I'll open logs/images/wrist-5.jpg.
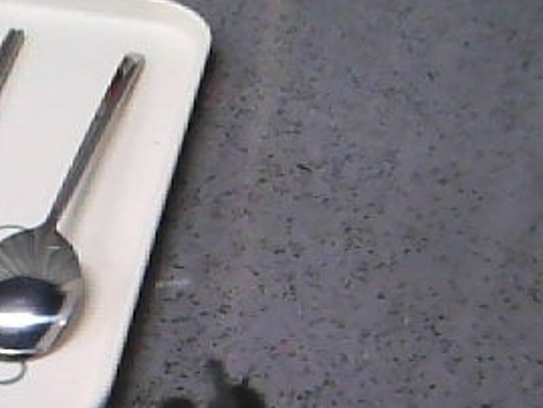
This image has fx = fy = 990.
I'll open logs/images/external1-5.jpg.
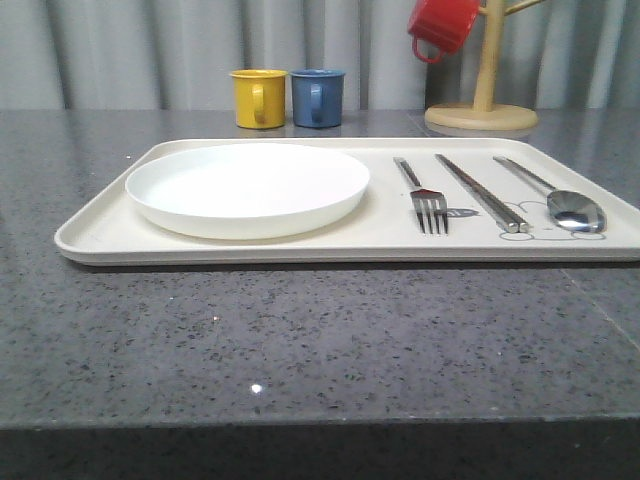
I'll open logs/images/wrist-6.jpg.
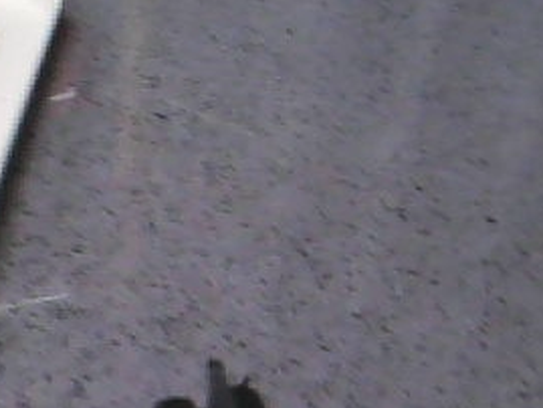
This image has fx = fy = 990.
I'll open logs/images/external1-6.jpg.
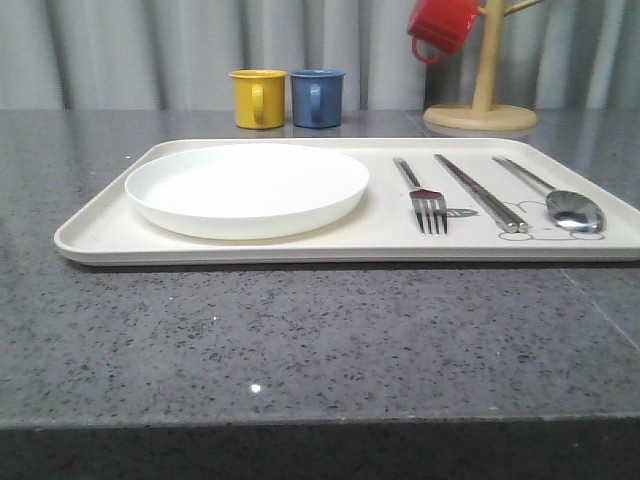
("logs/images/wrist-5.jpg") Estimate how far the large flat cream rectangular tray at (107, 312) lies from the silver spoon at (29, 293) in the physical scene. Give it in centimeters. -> Straight line: 2.6 centimeters.
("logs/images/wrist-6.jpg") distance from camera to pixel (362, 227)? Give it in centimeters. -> Roughly 32.6 centimeters.
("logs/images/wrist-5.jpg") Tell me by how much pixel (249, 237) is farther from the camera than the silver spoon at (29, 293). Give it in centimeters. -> About 4.9 centimeters further away.
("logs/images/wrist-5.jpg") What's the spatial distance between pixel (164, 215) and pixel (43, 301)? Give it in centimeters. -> roughly 6.9 centimeters
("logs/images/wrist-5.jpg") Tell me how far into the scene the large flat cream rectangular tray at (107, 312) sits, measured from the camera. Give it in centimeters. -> The depth is 32.0 centimeters.
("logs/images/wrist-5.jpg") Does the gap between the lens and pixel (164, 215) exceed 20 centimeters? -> yes
